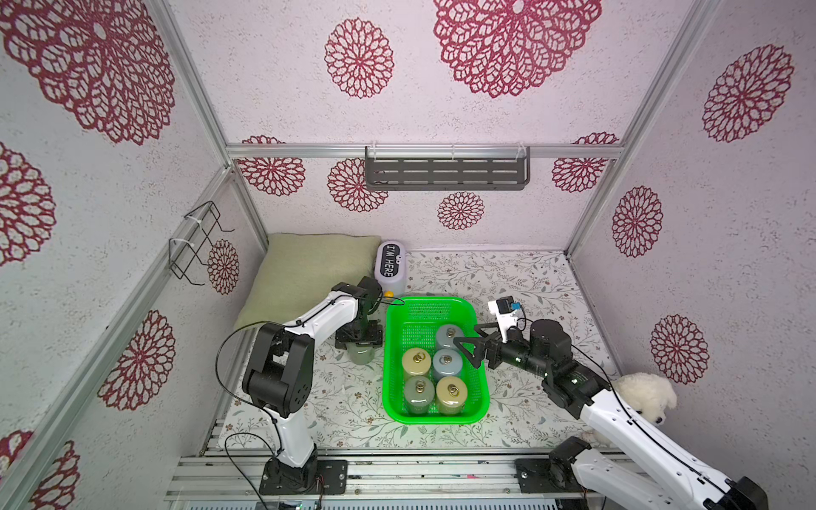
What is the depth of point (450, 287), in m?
1.136
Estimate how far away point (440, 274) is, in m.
1.179
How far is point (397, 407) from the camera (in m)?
0.860
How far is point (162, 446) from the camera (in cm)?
72.7
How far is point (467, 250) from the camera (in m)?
1.259
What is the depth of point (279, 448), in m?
0.600
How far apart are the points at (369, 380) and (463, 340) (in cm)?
35.8
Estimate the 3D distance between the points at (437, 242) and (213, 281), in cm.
77.8
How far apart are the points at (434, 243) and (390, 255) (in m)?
0.250
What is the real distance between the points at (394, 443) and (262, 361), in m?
0.462
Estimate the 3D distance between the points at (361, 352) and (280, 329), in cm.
38.7
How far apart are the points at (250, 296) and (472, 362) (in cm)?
73.9
